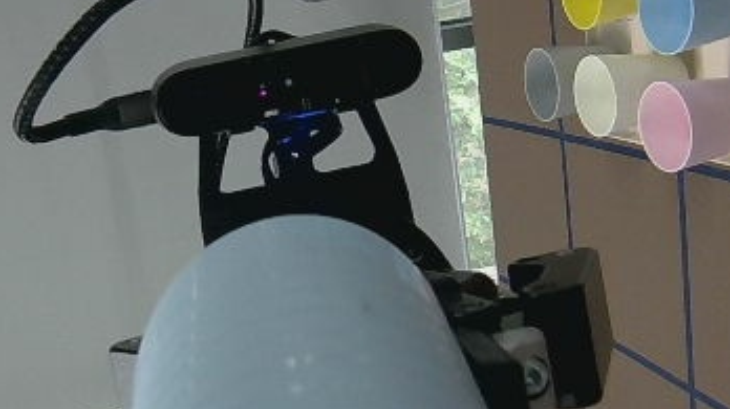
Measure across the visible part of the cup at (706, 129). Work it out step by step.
Physical size ≈ 6.5 cm
Opposite edges: (703, 81), (709, 161)
Size in the image = sqrt((709 - 703)^2 + (161 - 81)^2) = 80 px
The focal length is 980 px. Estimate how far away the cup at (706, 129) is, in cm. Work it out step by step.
Distance = focal length * physical size / size in the image = 980 * 6.5 / 80 = 79.6 cm
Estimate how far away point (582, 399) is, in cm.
27.3
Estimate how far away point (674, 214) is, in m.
0.963
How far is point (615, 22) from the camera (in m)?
0.962
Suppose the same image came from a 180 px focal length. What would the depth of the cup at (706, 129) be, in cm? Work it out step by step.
Distance = focal length * physical size / size in the image = 180 * 6.5 / 80 = 14.6 cm
